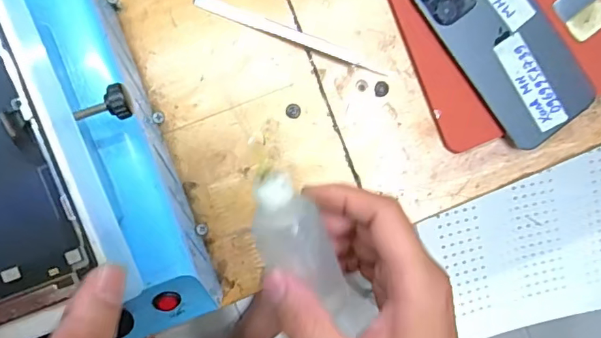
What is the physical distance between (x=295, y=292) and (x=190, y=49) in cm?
21.4

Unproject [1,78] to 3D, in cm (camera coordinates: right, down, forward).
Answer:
(-14.0, -4.2, 23.0)

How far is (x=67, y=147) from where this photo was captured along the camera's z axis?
24.0 centimetres

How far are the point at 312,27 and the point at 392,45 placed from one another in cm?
6.3

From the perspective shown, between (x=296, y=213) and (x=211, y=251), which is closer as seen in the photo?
(x=296, y=213)

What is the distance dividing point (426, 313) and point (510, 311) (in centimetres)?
55.5

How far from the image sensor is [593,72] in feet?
1.26

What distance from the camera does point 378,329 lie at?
0.24 metres

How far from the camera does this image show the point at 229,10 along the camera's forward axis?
1.217ft

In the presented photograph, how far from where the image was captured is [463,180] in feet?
1.30

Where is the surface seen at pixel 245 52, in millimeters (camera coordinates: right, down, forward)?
(-42, -89, 375)

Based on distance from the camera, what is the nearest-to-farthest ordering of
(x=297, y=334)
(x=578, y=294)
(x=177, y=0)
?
(x=297, y=334) < (x=177, y=0) < (x=578, y=294)

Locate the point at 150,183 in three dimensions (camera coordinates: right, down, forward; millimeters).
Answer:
(-91, 9, 301)

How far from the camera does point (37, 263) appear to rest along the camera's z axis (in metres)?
0.24

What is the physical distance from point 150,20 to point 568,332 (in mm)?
1134

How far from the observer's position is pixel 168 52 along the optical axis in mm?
369

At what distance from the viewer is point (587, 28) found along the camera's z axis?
0.38 meters

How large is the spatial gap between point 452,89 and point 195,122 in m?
0.20

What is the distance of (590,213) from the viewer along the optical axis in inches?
27.96

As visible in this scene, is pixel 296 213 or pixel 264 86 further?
pixel 264 86

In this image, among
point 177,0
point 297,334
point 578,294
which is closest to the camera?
point 297,334

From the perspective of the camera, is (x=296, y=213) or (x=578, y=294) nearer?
(x=296, y=213)

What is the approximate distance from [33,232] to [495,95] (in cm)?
32.6
